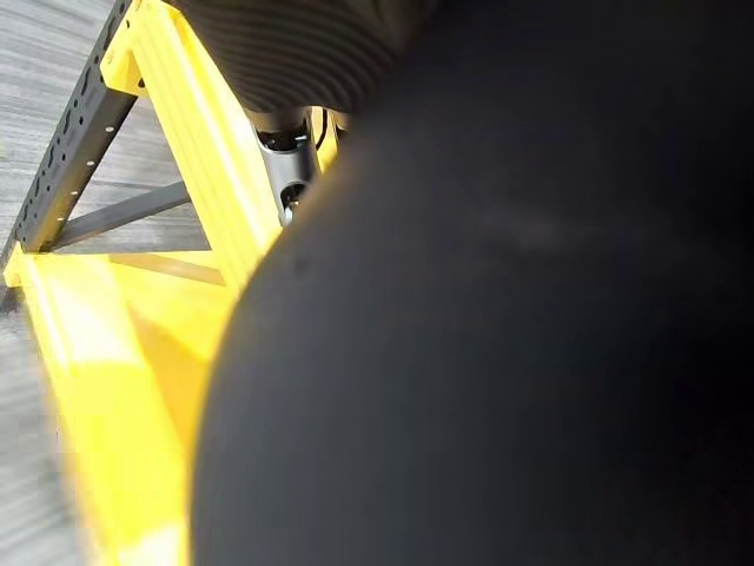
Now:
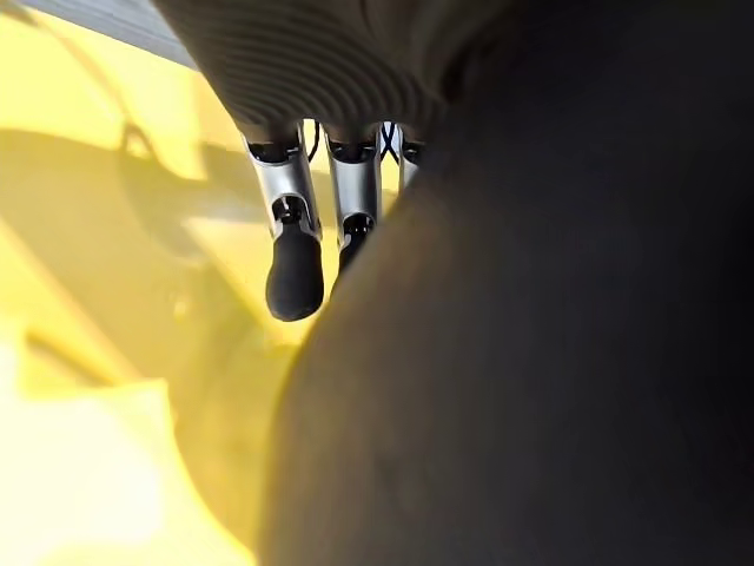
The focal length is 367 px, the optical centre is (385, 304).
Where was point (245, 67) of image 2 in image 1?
on the gripper
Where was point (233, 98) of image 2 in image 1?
on the gripper
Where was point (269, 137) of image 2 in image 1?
on the gripper
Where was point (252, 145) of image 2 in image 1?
on the gripper
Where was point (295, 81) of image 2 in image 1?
on the gripper
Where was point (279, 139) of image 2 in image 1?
on the gripper
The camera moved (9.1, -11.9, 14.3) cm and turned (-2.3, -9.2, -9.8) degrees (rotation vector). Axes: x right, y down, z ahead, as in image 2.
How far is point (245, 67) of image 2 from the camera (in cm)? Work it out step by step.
Same point in image 1: it moves with the camera, so can't triangulate
Estimated depth: about 7.7 cm
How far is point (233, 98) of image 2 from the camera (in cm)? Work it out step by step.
Same point in image 1: it moves with the camera, so can't triangulate
Estimated depth: about 8.7 cm
